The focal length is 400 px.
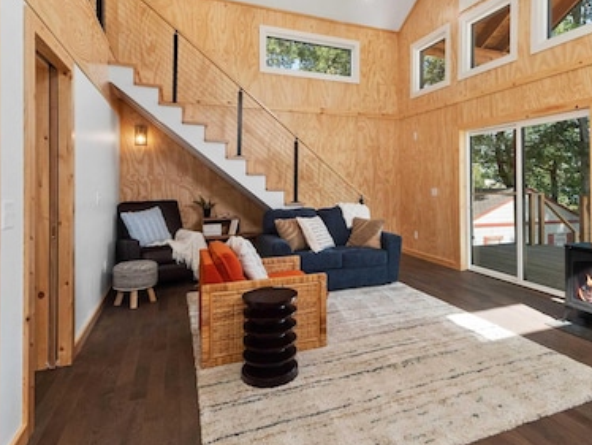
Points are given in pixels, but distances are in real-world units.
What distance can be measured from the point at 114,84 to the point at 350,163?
13.0 feet

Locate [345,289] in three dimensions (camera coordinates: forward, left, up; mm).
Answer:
(4857, -642, -772)

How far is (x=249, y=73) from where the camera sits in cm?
668

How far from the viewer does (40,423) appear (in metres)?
2.49

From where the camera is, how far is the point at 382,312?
3975mm

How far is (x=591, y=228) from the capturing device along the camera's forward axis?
3.99 m

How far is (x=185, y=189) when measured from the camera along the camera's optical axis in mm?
6656

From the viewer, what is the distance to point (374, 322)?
12.2 feet

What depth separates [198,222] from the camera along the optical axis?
21.9 ft

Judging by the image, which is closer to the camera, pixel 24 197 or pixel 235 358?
pixel 24 197

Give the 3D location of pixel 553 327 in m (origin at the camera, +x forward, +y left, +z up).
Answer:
(3.45, -2.34, -0.93)

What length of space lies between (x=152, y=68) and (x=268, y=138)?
80.3 inches

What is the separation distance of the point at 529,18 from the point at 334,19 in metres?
3.54

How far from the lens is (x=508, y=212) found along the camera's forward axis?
5.06m

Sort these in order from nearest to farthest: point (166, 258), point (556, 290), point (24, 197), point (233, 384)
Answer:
point (24, 197)
point (233, 384)
point (556, 290)
point (166, 258)

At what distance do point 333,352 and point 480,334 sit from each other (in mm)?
1289

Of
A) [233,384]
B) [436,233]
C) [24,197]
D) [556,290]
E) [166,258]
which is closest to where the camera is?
[24,197]

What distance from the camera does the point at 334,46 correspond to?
7095 mm

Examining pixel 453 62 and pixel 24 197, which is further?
pixel 453 62

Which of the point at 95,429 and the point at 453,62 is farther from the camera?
the point at 453,62

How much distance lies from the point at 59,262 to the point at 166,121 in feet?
9.04

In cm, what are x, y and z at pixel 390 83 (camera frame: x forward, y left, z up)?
(732, -186, 271)

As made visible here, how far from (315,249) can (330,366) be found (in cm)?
208
